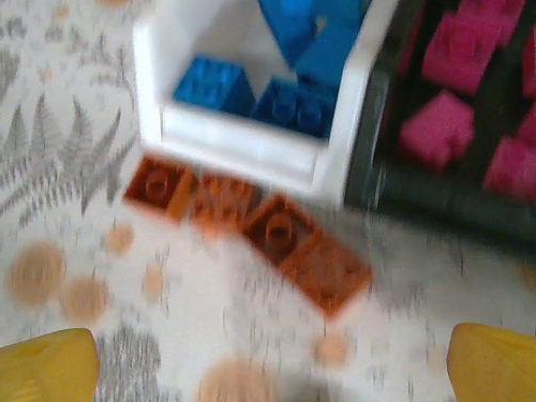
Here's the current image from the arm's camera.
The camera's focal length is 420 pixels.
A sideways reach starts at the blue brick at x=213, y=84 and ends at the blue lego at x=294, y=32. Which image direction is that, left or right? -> right
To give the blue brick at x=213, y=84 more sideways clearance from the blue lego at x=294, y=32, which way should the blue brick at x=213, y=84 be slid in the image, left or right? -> left
